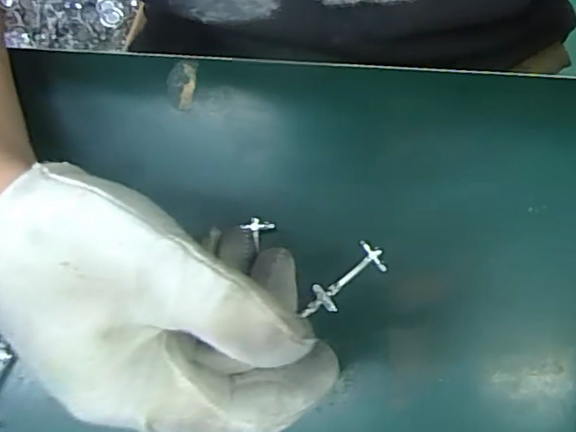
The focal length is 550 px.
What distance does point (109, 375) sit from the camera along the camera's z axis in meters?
0.20

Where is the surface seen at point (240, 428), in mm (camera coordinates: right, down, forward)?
(-13, 72, 212)

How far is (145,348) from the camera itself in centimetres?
20.4

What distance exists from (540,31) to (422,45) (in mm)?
97

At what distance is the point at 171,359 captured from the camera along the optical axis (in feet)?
0.68

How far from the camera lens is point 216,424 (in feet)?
0.69

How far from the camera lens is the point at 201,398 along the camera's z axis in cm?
20.7

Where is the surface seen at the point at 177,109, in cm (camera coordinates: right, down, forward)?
(-5.8, -6.1, 32.1)

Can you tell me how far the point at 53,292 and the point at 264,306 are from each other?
0.07m

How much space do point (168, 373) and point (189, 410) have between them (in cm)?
1.5

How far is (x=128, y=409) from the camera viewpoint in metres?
0.20

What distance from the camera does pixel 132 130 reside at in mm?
310

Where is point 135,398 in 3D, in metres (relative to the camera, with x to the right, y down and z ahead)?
(-0.045, 0.056, 0.202)

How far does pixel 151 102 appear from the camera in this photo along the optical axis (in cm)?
31.8

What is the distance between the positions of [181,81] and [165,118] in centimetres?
2.4

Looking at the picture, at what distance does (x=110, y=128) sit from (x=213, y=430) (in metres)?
0.17

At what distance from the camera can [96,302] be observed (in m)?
0.20

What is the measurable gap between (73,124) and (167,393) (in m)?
0.16
